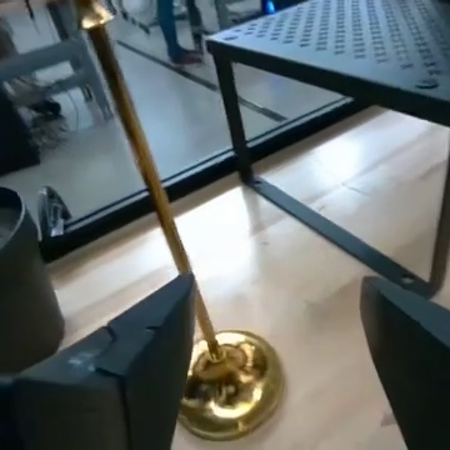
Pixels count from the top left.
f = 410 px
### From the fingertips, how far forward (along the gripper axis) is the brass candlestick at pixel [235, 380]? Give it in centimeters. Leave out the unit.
9.0

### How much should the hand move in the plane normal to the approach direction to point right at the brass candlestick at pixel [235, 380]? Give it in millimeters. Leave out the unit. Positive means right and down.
(-13, 105)

